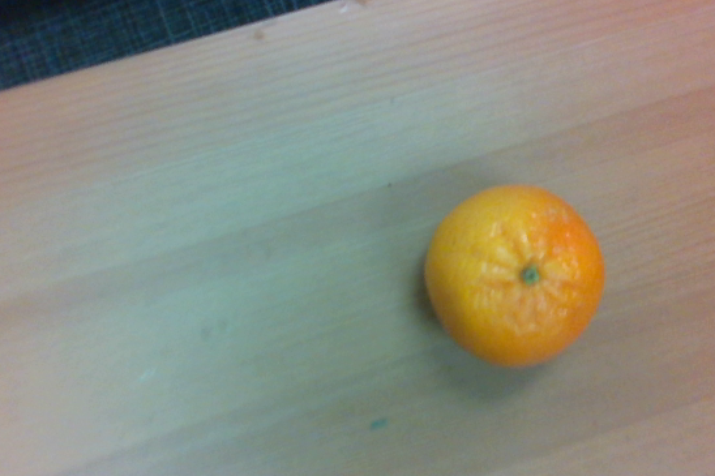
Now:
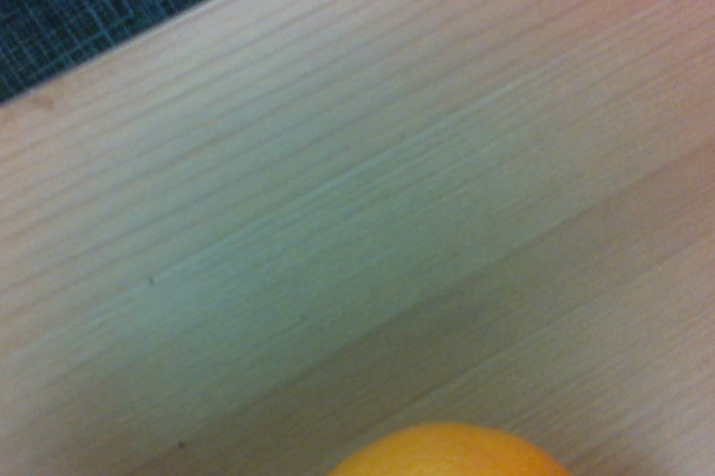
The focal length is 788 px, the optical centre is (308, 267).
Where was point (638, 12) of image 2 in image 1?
[665, 37]
